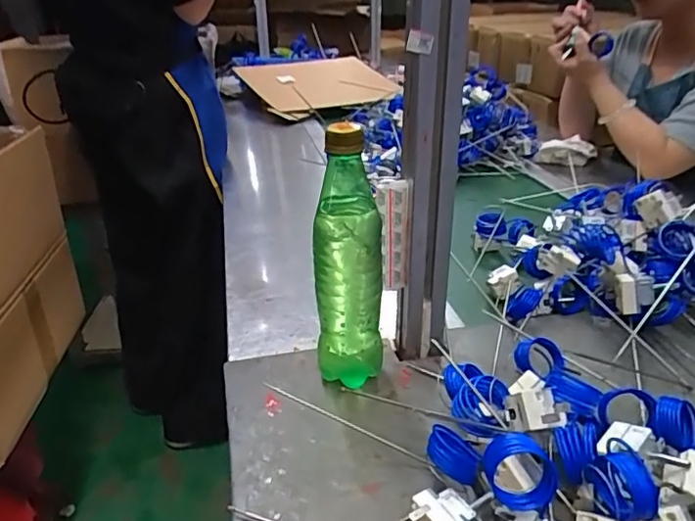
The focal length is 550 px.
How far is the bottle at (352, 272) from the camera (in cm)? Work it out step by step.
Edges: (344, 121), (350, 388)
Actual span ≈ 23.4 cm
Apparent span = √((350 - 344)² + (388 - 121)²) = 267 px
Depth = focal length × actual span / apparent span = 550 × 23.4 / 267 = 48.2 cm
